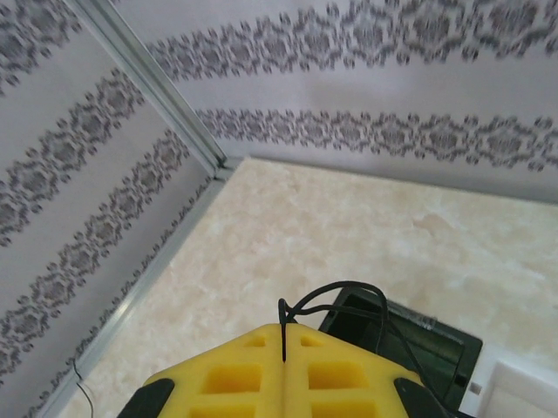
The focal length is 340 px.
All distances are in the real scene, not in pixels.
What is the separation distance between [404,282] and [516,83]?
0.723 feet

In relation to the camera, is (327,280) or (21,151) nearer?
(327,280)

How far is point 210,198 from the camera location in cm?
66.1

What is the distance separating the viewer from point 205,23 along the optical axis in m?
0.432

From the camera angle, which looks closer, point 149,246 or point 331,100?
point 331,100

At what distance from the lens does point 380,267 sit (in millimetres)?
405

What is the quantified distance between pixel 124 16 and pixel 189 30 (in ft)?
0.424

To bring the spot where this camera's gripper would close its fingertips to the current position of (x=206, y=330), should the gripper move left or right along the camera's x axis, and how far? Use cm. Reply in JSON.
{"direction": "left", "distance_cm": 9.9}

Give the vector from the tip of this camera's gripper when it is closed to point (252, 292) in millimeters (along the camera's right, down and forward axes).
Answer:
(-37, 72, 371)

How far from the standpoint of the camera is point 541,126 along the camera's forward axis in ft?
1.032

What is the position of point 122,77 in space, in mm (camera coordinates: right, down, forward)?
(-257, -223, 559)

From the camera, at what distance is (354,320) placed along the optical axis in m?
0.325

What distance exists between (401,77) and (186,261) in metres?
0.408

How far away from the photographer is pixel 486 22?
0.270 metres

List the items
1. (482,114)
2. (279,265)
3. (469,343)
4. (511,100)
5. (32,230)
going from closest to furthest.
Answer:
(469,343), (511,100), (482,114), (279,265), (32,230)

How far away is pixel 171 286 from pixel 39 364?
0.257 m

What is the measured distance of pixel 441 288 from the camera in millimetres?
361

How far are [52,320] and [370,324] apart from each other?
511mm

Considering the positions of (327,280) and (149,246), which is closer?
(327,280)

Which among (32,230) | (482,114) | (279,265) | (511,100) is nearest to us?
(511,100)

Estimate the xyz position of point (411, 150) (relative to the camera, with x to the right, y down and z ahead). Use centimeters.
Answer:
(16.5, -7.8, 42.5)

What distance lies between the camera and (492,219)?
0.381m

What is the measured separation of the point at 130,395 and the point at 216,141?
458 millimetres

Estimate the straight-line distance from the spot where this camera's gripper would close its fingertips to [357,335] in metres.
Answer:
0.266

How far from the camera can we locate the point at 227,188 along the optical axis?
0.622m

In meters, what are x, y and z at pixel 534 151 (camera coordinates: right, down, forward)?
(0.254, -0.061, 0.338)

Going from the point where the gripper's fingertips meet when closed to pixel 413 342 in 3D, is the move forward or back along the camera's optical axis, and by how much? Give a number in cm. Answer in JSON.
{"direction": "forward", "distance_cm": 19.1}
